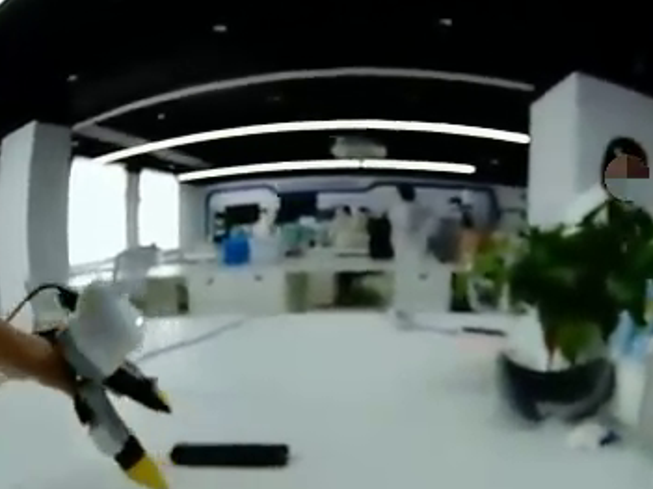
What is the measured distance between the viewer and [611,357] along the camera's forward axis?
0.42m

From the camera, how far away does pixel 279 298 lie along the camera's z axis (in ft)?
9.31

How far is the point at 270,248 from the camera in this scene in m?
3.68

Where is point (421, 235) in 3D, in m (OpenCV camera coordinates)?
(0.867, -0.095, 3.585)

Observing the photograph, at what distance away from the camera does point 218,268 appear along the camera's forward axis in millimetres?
3321

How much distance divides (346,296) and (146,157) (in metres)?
4.12

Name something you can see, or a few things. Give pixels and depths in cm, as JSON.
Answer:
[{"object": "potted green plant", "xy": [575, 305], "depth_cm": 45.9}]

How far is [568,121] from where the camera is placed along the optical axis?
2740 millimetres

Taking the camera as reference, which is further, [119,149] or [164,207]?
[164,207]

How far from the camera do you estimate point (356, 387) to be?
604 millimetres

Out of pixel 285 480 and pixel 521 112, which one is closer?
pixel 285 480

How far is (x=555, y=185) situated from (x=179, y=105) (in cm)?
430.7

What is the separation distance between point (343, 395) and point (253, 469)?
0.742ft

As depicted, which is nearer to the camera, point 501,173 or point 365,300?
point 365,300

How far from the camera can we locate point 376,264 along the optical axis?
3067 mm

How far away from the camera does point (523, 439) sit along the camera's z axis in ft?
1.28

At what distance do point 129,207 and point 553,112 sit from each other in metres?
5.80

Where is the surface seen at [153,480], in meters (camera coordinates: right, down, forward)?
(-0.186, 0.209, 0.311)
